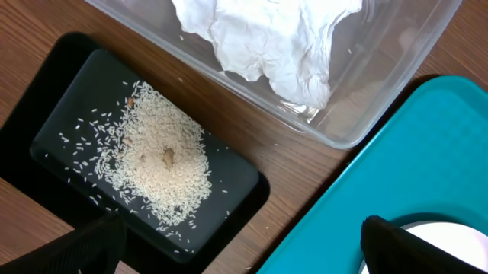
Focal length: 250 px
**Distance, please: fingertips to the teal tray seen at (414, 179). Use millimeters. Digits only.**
300

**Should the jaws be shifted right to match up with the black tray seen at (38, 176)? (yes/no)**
No.

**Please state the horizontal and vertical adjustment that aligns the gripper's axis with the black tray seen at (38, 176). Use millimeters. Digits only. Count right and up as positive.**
[-260, -106]

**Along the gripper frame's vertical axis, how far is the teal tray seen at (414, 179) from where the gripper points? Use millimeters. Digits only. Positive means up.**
-109

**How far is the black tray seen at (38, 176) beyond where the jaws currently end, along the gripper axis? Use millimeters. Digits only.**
184

